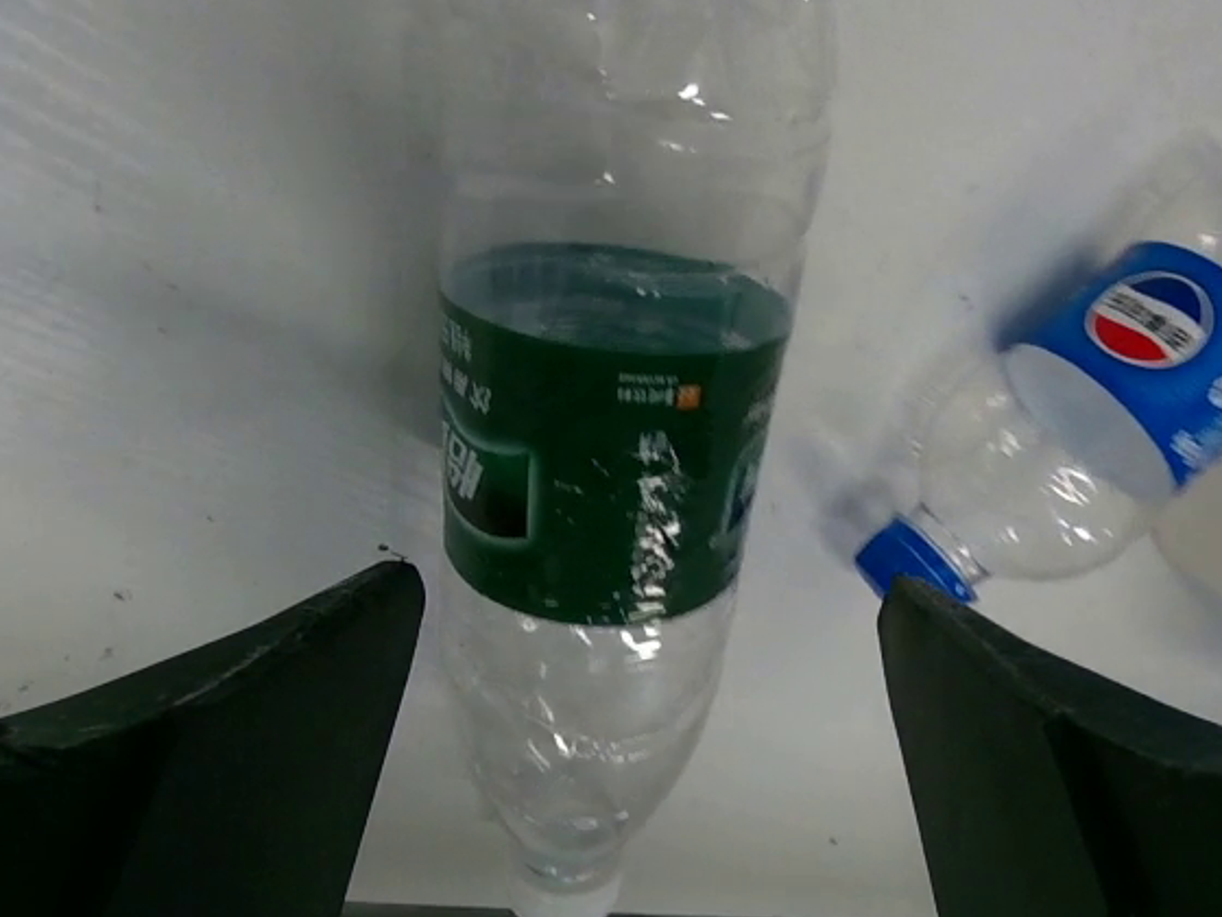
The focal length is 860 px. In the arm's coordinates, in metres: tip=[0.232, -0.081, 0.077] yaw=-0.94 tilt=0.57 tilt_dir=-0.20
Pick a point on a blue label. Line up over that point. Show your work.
Blue label: at (1168, 330)
Where the gripper would land: (637, 577)
Error right in the image ≈ 0.142 m
Error up in the image ≈ 0.023 m
Image right, in the arm's axes = (cos(yaw), sin(yaw)) = (cos(-0.94), sin(-0.94)) = (0.590, -0.808)
Image up, in the arm's axes = (-sin(yaw), cos(yaw)) = (0.808, 0.590)
Move = error right × image right + error up × image up = 0.142 × (0.590, -0.808) + 0.023 × (0.808, 0.590) = (0.102, -0.101) m
Goal = tip + move = (0.232, -0.081) + (0.102, -0.101) = (0.334, -0.182) m
Length of the move = √(0.102² + (-0.101)²) = 0.144 m
Lined up to begin with (within 0.02 m)? 0.144 ≥ 0.02, so no
